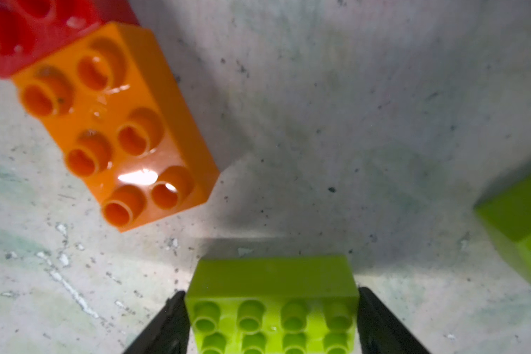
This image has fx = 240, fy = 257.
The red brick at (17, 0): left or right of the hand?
left
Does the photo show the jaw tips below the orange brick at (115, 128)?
yes
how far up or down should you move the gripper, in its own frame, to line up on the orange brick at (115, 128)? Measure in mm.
67 up
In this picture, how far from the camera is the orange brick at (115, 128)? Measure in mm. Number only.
64
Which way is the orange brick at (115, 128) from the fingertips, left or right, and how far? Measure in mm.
41 left
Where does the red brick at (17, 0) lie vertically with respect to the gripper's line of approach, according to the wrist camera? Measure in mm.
94 up
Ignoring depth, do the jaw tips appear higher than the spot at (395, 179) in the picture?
no
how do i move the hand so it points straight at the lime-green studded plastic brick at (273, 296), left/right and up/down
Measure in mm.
2 right / 9 up
